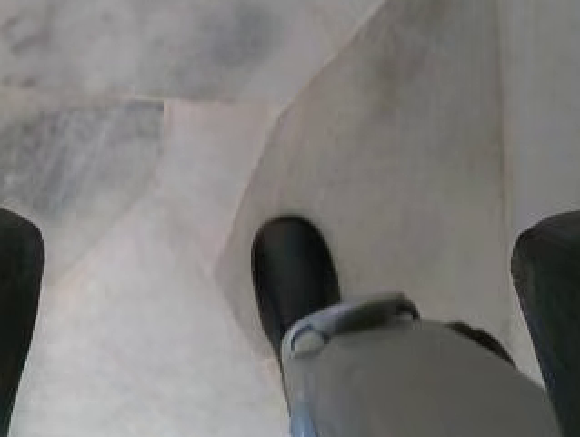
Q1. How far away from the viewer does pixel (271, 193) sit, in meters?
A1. 0.635

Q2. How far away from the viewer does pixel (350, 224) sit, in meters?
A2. 0.638

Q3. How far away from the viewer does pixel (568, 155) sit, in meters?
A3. 0.639

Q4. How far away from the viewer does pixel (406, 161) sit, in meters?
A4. 0.635

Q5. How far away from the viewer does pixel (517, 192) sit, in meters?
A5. 0.640

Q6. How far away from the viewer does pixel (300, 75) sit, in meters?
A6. 0.627

